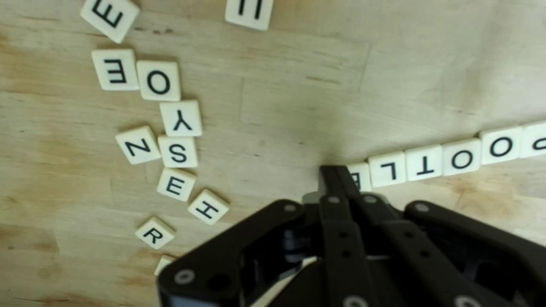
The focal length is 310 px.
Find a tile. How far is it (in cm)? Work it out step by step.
Position in the image: (135, 140)
Opposite edges: (133, 129), (142, 162)
Size in the image = √((142 - 133)² + (162 - 129)²) = 34 px
Actual size ≈ 1.9 cm
Distance from the camera = focal length × actual size / size in the image = 310 × 1.9 / 34 = 17.3 cm
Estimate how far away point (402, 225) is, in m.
0.102
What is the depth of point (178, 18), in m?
0.137
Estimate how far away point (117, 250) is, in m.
0.210
